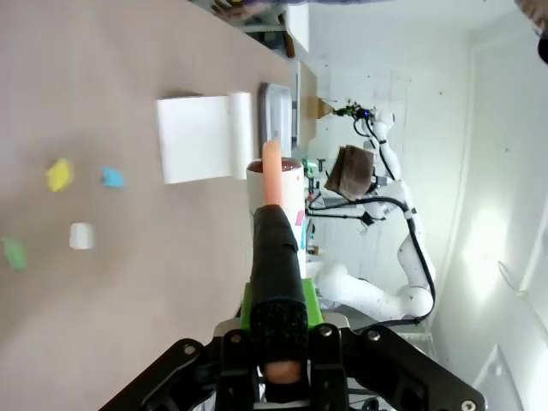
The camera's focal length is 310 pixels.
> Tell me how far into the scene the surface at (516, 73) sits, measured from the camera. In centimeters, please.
210.3 centimeters
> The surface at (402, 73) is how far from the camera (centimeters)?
341.8 centimeters
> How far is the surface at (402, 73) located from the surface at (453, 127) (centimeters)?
95.4 centimeters
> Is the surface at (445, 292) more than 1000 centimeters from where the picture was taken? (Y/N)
N
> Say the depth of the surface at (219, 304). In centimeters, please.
57.5 centimeters
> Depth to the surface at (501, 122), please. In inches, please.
100.2 inches
